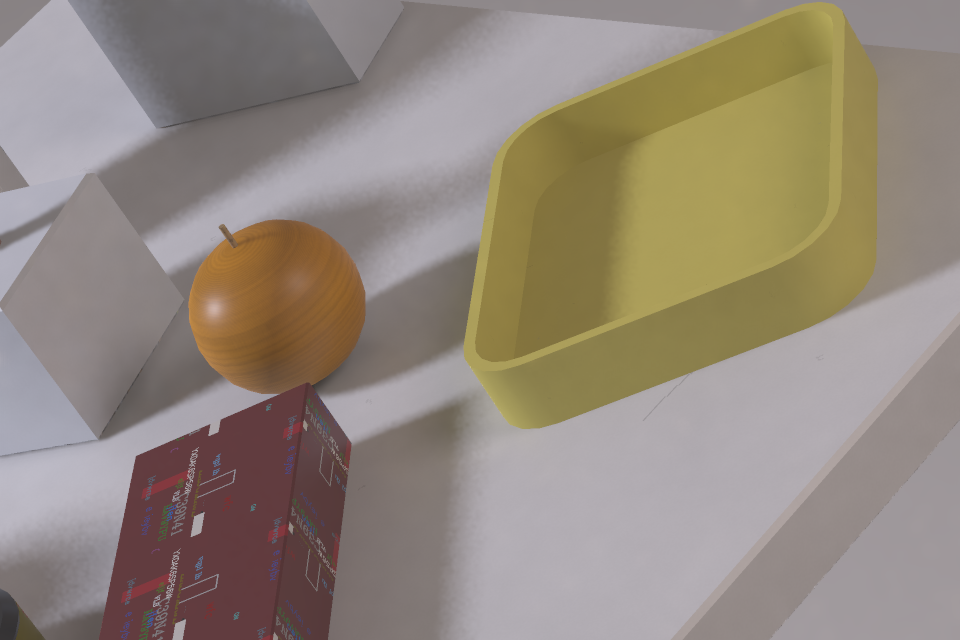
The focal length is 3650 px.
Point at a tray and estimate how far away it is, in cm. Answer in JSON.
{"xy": [677, 218], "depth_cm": 134.6}
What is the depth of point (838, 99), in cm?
130.1
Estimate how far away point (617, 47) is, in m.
1.481
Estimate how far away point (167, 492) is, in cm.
131.9
